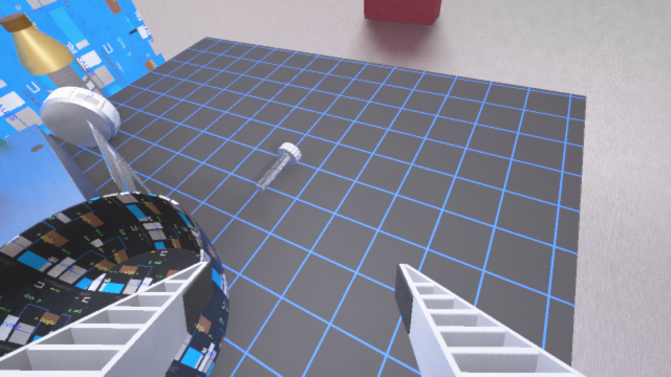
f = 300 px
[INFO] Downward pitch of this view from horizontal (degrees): 50 degrees
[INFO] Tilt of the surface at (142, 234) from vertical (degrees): 13 degrees
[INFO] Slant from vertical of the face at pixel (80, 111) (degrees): 0 degrees
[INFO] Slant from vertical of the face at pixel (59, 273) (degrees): 11 degrees
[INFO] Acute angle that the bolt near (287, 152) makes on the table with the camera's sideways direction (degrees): 61 degrees
